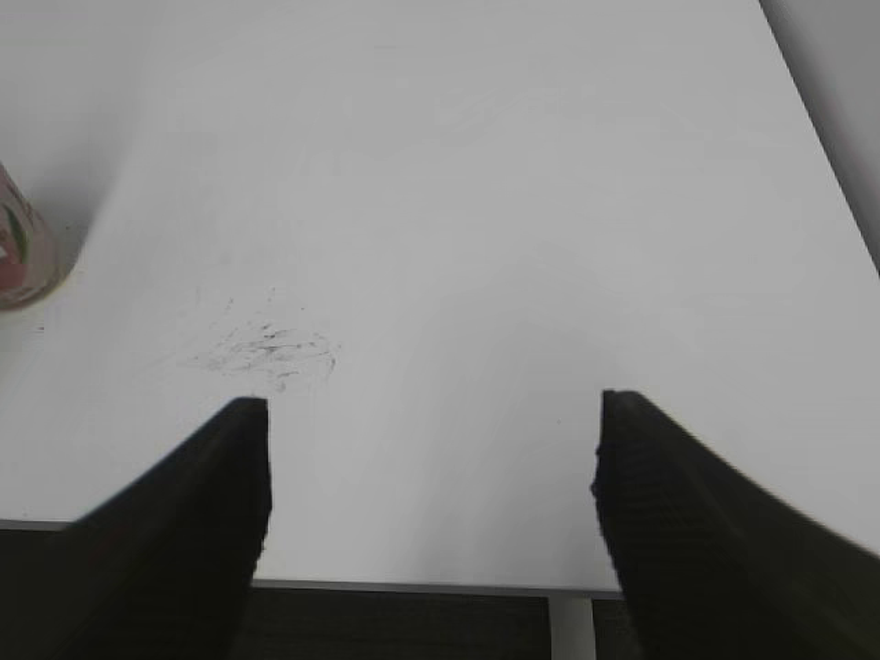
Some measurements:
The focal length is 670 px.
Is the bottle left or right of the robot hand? left
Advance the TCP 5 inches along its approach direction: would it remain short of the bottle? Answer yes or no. yes
